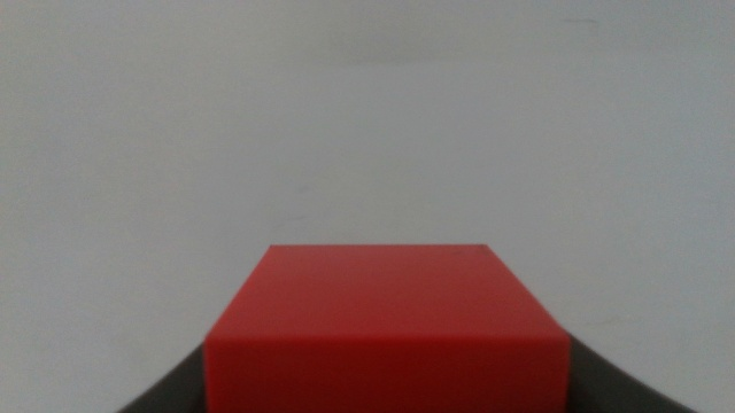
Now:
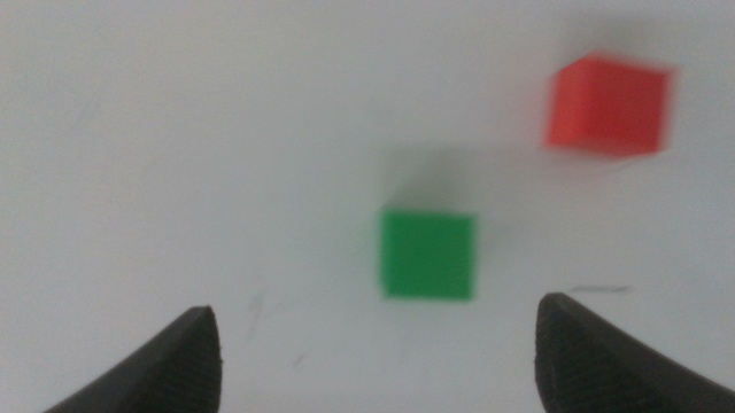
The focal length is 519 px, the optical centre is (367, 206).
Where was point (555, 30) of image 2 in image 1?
[417, 197]
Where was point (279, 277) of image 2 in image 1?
out of view
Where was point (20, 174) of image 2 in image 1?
out of view
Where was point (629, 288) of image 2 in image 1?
out of view
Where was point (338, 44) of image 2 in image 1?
[96, 245]
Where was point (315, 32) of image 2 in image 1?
[61, 231]
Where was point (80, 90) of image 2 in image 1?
out of view
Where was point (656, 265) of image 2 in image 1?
out of view
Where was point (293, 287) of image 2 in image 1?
out of view
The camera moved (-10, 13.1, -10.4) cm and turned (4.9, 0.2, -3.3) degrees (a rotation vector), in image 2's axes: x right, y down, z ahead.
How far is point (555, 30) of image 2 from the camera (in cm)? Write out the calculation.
Same point in image 1: (417, 197)
Lens distortion: small
Without the rotation = (417, 197) rotated by (-4.9, -0.2, 3.3) degrees = (414, 244)
Disparity in y = 244 - 30 = 214 px
Pixels from centre = 244 - 206 = 38 px
Depth = (focal length * move down - pixels from centre * move ahead) / disparity = (519 * 13.1 - 38 * (-10.4)) / 214 = (6798.9 - (-395.2)) / 214 = 7194.1 / 214 = 33.6 cm
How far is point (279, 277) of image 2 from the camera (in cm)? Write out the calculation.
Same point in image 1: out of view, so can't triangulate
Depth ≈ 32.3 cm
